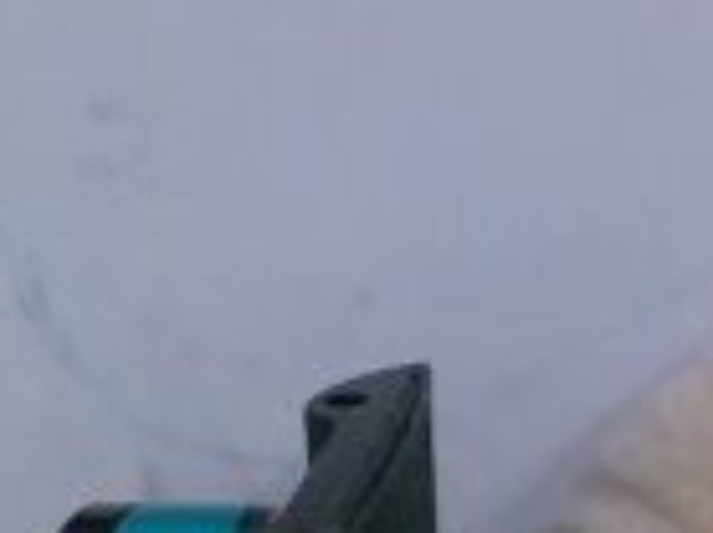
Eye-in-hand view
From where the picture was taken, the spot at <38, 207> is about 15 centimetres away.
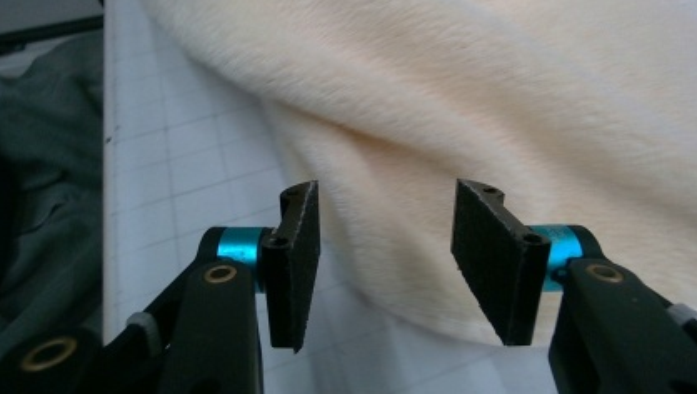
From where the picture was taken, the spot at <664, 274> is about 13 centimetres away.
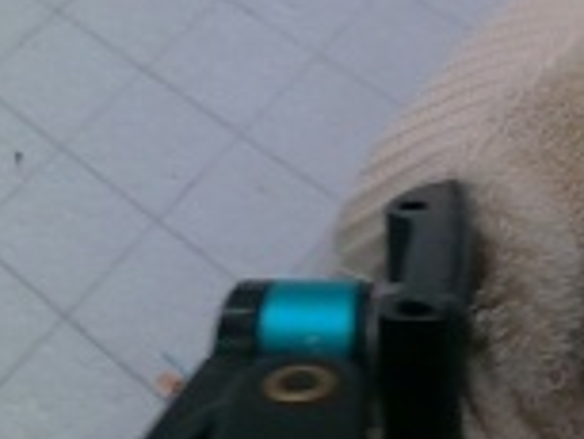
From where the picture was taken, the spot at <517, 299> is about 10 centimetres away.
